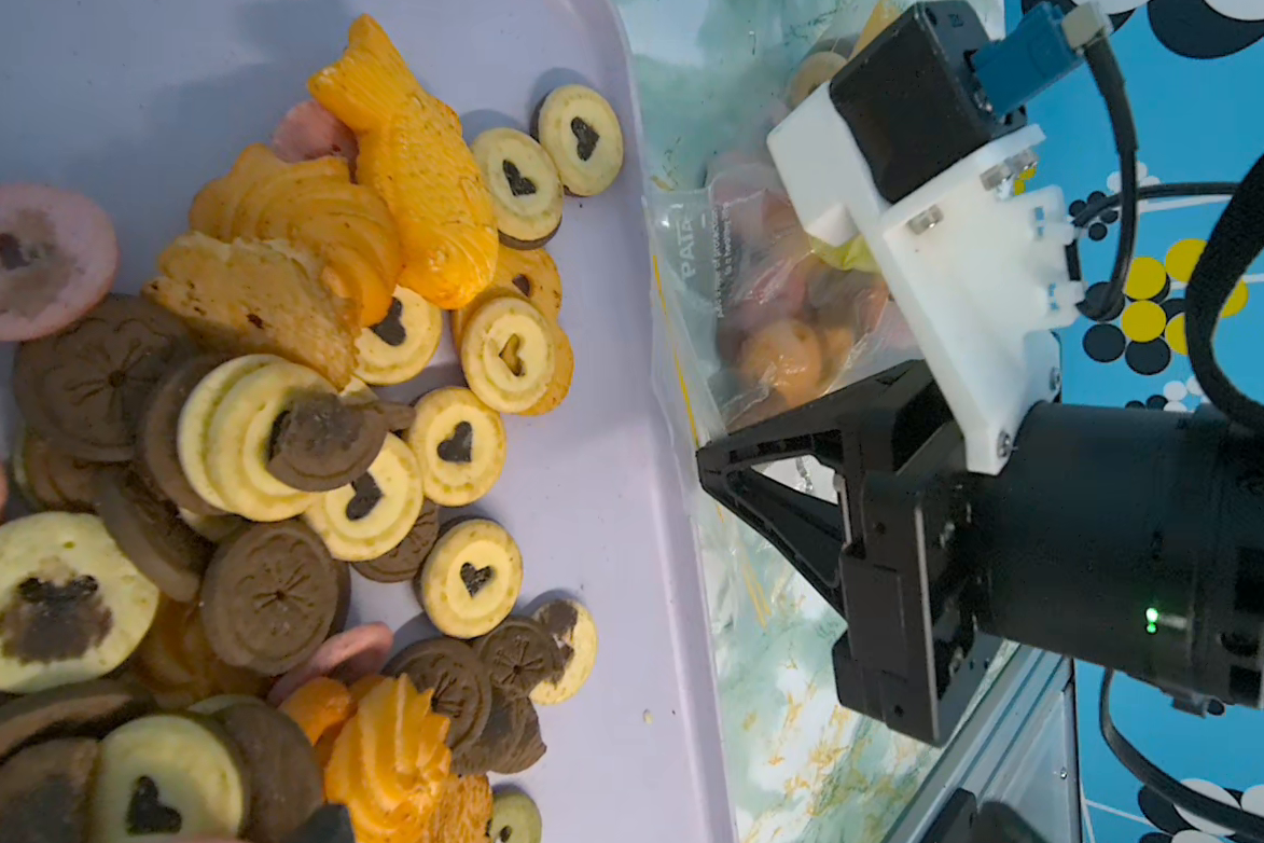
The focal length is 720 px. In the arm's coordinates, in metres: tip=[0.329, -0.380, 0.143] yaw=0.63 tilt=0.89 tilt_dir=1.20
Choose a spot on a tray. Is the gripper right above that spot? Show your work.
Tray: at (65, 5)
Where the gripper would land: (333, 661)
Gap right in the image ≈ -0.042 m
Gap up in the image ≈ 0.128 m
Image right, in the arm's axes = (cos(yaw), sin(yaw)) = (cos(0.63), sin(0.63)) = (0.808, 0.589)
Image up, in the arm's axes = (-sin(yaw), cos(yaw)) = (-0.589, 0.808)
Move = gap right × image right + gap up × image up = -0.042 × (0.808, 0.589) + 0.128 × (-0.589, 0.808) = (-0.109, 0.079) m
New position = tip + move = (0.329, -0.380) + (-0.109, 0.079) = (0.220, -0.301) m
Distance to move = √((-0.109)² + 0.079²) = 0.135 m
Lined up (within 0.02 m)? 0.135 ≥ 0.02, so no
